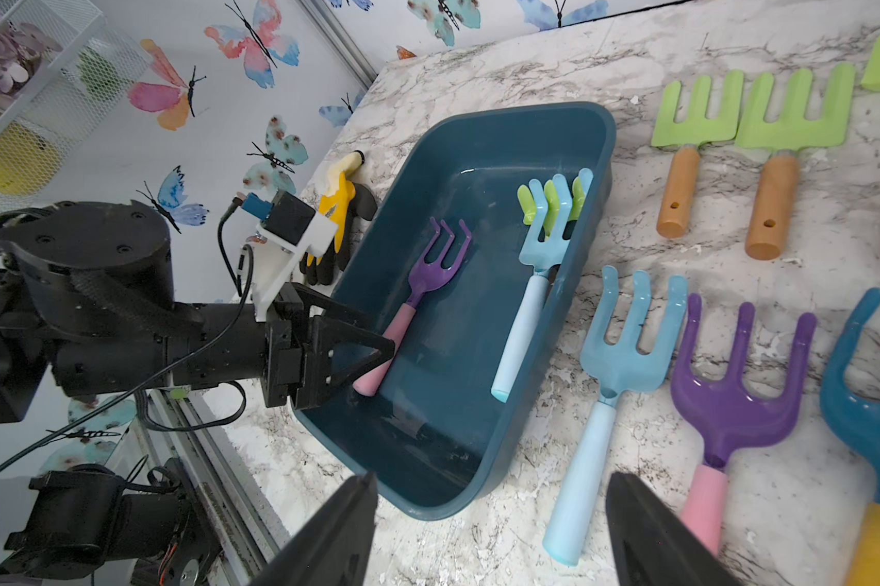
**State the lateral offset of the light blue rake near <545, 243> with respect to the gripper tips.**
0.058 m right.

**Distance the end effector must still advance to draw level with the light blue rake near <545, 243>?**
0.254 m.

